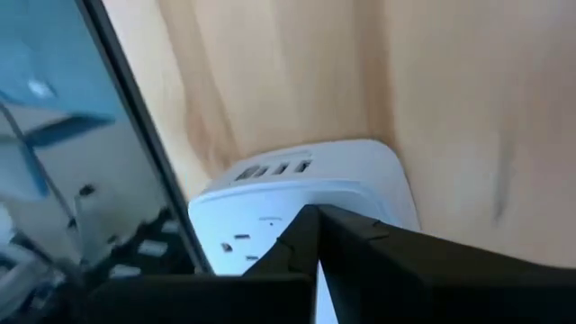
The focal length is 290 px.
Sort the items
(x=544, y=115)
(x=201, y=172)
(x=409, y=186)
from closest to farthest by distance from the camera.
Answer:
(x=544, y=115)
(x=409, y=186)
(x=201, y=172)

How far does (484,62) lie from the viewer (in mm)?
89

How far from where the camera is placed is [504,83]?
0.09m

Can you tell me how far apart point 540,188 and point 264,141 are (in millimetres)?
104

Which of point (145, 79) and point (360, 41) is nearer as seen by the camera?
point (360, 41)

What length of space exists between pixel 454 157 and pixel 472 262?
0.07 m

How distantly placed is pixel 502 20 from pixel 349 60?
4.4cm

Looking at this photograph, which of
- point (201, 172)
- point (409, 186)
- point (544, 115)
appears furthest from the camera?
point (201, 172)

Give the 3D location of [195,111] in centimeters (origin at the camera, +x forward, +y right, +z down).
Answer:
(13.2, -4.2, -2.4)

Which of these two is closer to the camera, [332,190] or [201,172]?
[332,190]

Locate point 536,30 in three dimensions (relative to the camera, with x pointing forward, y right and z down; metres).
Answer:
(0.081, 0.069, -0.038)

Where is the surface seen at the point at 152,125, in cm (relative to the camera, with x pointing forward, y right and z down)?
(14.5, -6.8, -1.9)

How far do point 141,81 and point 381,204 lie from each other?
0.12 metres

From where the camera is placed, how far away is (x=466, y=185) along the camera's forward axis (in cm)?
10.9

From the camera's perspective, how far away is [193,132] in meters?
0.14

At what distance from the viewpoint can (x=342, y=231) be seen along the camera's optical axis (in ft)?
0.25

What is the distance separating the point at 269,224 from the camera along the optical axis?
111 millimetres

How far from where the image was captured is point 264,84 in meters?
0.12

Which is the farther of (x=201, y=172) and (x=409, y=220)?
(x=201, y=172)

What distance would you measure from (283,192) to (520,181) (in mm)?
84

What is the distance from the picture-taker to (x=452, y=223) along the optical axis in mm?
118

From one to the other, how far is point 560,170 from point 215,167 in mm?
135

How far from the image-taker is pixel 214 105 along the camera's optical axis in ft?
0.42
